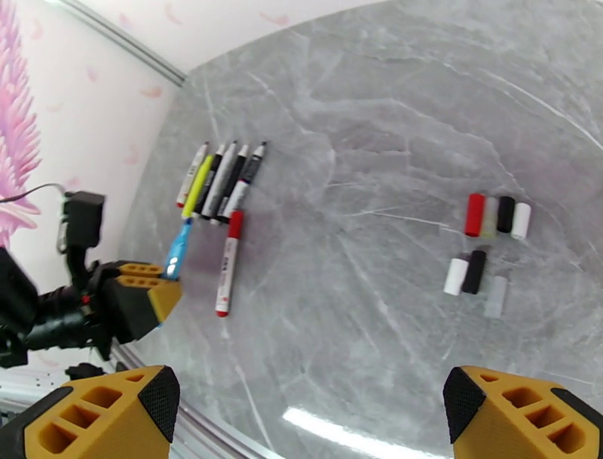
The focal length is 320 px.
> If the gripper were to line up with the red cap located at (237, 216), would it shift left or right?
left
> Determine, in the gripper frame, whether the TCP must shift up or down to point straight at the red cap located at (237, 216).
down
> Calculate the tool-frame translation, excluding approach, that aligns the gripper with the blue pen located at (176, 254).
0.127m to the left, 0.063m down
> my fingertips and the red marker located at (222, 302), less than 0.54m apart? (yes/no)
yes
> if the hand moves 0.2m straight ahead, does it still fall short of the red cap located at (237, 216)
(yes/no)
yes
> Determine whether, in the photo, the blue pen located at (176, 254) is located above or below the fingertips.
above
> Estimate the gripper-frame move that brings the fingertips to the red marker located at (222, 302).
0.116m to the left, 0.181m down, 0.257m forward
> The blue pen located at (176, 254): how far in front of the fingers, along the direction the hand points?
0.184m
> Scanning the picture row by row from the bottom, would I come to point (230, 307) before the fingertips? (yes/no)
no
